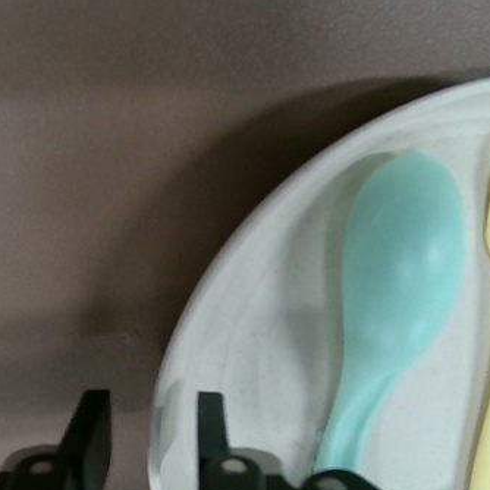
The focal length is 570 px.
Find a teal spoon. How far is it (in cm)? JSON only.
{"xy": [404, 244], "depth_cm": 15.5}
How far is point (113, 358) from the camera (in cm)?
16.9
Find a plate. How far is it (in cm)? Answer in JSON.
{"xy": [257, 339], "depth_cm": 17.0}
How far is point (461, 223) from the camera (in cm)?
15.8
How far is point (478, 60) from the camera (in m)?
0.158
